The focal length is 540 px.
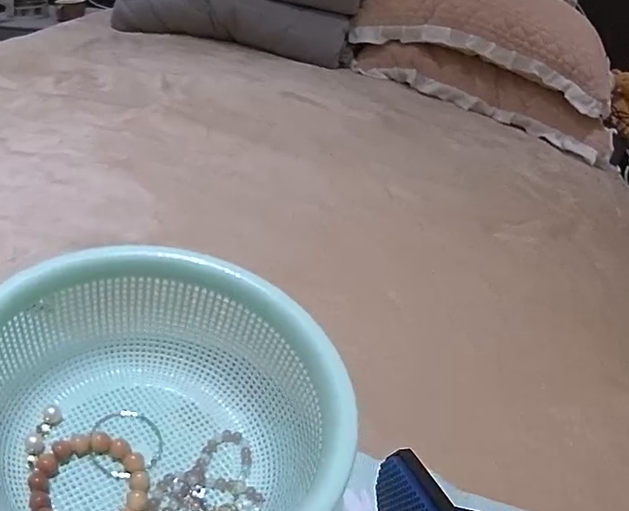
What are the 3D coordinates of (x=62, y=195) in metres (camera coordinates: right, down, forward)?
(-0.247, -0.064, 0.488)

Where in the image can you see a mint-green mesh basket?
(329, 373)

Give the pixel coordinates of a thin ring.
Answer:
[128, 425]

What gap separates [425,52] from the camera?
1.220m

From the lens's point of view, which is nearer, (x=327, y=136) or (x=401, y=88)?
(x=327, y=136)

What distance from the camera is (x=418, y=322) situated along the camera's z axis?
0.460 metres

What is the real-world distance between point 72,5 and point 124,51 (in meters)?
0.637

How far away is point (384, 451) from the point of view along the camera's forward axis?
13.18 inches

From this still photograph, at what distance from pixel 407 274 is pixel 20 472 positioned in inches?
15.19

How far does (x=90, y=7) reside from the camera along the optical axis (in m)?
1.551

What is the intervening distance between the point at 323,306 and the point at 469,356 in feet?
0.440

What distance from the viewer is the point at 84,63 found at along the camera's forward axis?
35.67 inches

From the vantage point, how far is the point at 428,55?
1.222 metres

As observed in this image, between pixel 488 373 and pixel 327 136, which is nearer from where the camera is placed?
pixel 488 373

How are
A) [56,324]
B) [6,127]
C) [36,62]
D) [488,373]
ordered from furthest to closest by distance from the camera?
1. [36,62]
2. [6,127]
3. [488,373]
4. [56,324]

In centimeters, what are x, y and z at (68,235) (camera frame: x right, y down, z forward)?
(-21.3, -2.0, 43.1)

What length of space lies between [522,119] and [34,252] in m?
1.138

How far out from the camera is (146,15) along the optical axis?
3.957 ft

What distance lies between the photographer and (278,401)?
1.022ft
